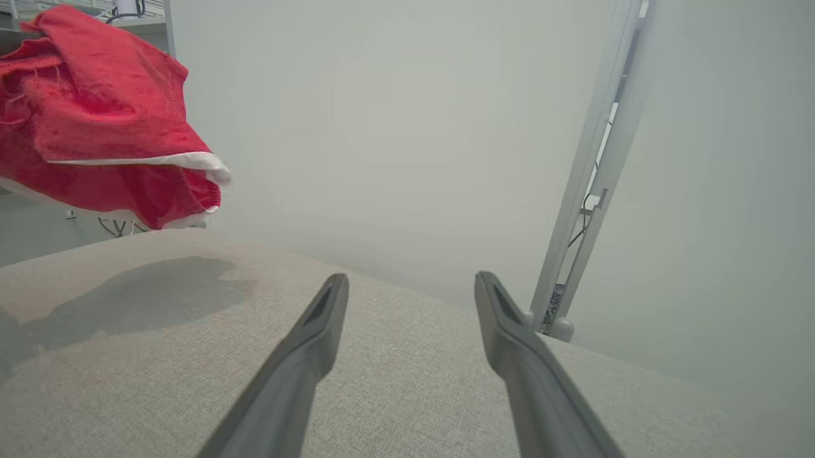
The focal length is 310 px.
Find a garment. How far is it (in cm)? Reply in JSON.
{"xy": [102, 121], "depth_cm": 21.1}
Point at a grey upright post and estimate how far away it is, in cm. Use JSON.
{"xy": [619, 146], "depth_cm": 49.6}
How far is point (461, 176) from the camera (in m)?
0.607
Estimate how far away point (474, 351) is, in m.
0.305
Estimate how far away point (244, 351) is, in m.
0.264
